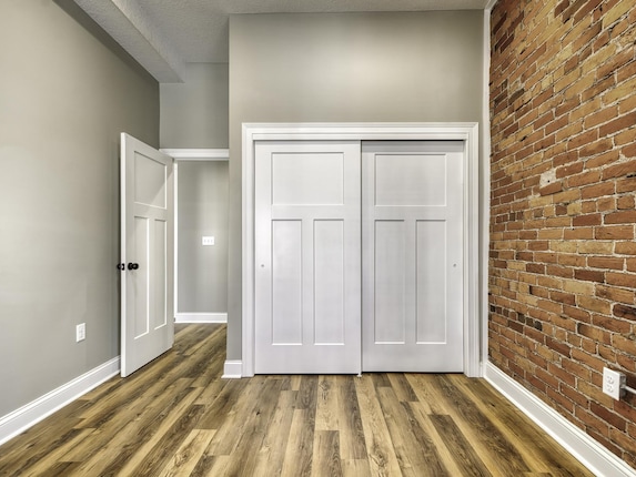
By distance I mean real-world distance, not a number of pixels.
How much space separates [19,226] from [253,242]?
136 centimetres

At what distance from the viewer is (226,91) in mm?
3408

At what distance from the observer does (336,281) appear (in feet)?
8.69

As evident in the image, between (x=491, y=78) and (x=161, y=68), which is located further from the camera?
(x=161, y=68)

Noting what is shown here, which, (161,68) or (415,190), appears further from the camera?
(161,68)

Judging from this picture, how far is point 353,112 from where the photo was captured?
8.57 feet

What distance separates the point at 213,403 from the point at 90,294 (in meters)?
1.21

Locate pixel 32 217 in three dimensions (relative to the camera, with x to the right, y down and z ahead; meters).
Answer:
(-1.65, -0.12, 2.04)

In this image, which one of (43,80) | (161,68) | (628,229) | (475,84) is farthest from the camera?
(161,68)

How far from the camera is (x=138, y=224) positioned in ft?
9.38

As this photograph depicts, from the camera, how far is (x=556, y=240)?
178 cm

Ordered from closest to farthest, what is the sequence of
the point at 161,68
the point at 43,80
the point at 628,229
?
the point at 628,229 < the point at 43,80 < the point at 161,68

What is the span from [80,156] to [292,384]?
2.18m

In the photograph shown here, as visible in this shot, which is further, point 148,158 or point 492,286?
point 148,158

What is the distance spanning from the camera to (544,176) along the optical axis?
6.17 feet

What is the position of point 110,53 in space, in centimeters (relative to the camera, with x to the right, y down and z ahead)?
(-162, -144, 273)

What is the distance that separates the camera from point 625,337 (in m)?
1.37

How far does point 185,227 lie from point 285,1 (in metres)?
2.95

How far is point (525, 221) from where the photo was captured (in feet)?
6.80

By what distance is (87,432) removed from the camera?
192cm

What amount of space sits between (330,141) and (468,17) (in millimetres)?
1402

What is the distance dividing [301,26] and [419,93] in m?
1.04

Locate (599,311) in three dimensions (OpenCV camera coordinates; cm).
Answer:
(126, 32, 150)
